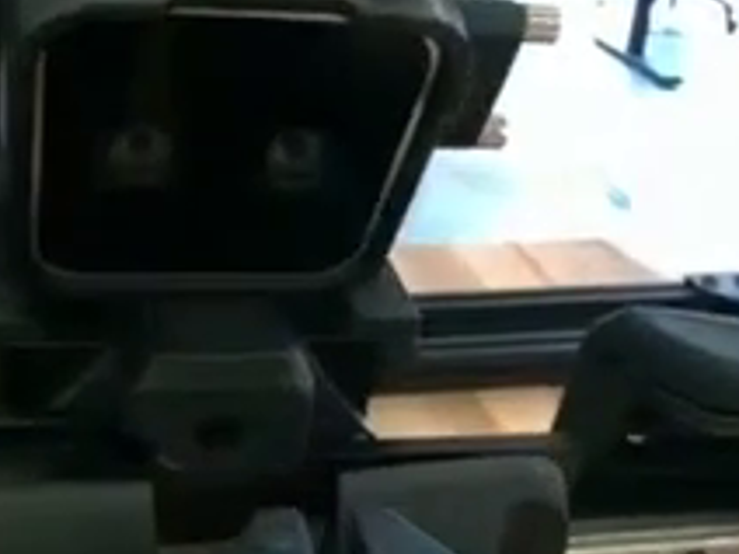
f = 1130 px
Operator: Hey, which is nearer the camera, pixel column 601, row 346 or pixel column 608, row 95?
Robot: pixel column 601, row 346
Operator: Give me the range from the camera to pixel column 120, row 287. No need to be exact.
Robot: 14 centimeters
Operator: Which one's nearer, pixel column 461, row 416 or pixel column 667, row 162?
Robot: pixel column 461, row 416
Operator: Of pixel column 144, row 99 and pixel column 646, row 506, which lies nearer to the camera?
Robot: pixel column 144, row 99
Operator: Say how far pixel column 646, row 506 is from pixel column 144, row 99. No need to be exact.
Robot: 9 centimeters
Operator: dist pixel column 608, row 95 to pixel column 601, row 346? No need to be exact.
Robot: 389 centimeters
